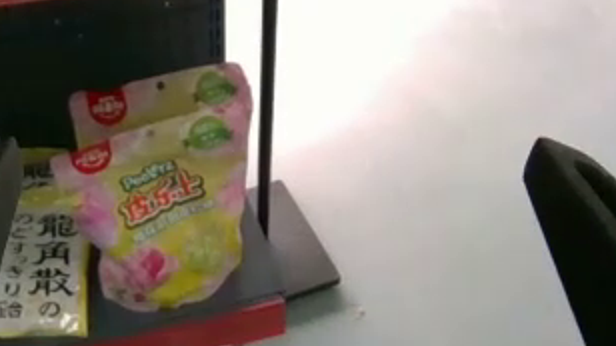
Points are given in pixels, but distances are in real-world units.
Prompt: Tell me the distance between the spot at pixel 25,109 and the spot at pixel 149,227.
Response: roughly 1.0 feet

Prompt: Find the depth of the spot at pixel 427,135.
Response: roughly 6.3 feet

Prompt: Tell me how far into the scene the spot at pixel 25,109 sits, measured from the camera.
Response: roughly 2.6 feet

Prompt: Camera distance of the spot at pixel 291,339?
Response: roughly 4.5 feet

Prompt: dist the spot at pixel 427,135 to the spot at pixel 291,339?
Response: roughly 2.6 feet

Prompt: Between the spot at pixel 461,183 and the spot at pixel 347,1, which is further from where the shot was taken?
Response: the spot at pixel 347,1

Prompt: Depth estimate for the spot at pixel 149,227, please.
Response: roughly 2.0 feet

